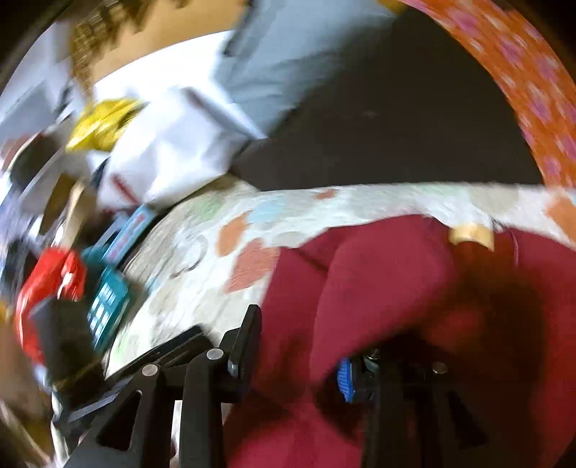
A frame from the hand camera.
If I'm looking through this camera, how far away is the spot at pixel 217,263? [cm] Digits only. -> 37.8
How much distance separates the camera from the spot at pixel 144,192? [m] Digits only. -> 0.510
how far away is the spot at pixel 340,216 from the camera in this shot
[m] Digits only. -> 0.290
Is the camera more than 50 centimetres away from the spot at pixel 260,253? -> nope
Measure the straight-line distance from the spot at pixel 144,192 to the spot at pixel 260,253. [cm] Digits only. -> 44.1
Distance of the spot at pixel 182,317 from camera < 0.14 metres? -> nope
